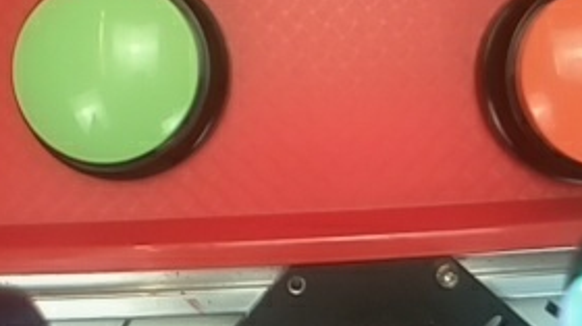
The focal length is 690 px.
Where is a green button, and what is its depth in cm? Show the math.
Location: (109, 75)
Edges: (32, 11), (179, 126)
Apparent size = √((179 - 32)² + (126 - 11)²) = 187 px
Physical size ≈ 6.9 cm
Depth = focal length · physical size / apparent size = 690 · 6.9 / 187 = 25.5 cm
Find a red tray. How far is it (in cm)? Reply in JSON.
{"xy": [314, 208], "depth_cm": 28.4}
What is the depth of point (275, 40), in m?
0.287
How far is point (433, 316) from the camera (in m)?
0.261
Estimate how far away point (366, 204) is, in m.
0.284
